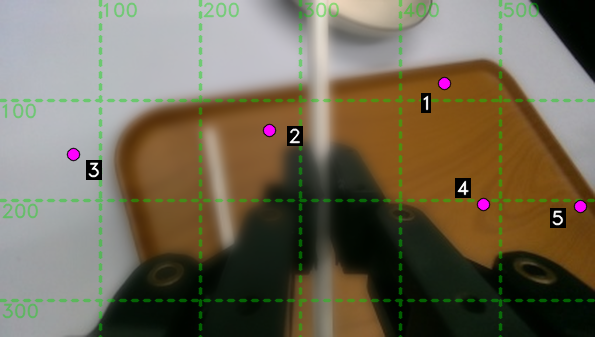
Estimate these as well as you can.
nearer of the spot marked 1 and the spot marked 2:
the spot marked 2
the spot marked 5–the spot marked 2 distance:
309mm
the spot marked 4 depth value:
240mm
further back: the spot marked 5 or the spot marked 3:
the spot marked 5
